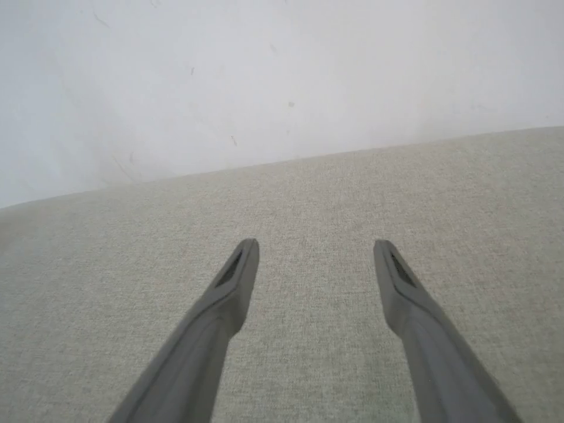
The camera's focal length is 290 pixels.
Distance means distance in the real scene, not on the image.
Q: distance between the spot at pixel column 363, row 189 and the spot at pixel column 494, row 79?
About 33.2 cm
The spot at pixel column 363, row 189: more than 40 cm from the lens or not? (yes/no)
No
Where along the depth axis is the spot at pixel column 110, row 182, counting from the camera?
About 67.2 cm
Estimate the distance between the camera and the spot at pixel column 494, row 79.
About 40.4 cm
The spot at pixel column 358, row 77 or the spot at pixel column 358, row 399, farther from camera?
The spot at pixel column 358, row 77
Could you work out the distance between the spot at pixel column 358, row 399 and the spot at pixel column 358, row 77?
About 43.9 cm
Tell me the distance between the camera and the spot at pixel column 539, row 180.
About 22.6 cm
